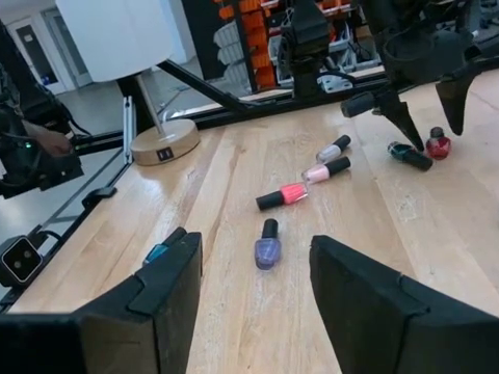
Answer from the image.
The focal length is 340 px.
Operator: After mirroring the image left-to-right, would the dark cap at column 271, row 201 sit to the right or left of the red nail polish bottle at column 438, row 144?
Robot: right
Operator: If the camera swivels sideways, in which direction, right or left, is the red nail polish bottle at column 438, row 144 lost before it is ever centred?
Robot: left
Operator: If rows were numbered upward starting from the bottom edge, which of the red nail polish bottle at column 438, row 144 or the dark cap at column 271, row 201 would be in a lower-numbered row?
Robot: the dark cap
